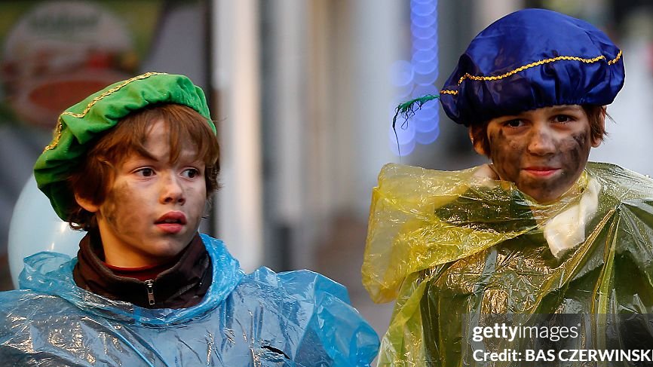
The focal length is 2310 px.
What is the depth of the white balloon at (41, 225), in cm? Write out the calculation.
Edges: (19, 194), (75, 255)
Real size: about 19.2 cm
Size in pixels = sqrt((75 - 19)^2 + (255 - 194)^2) = 83 px
Distance from the camera = focal length * real size / size in pixels = 2310 * 19.2 / 83 = 534.4 cm
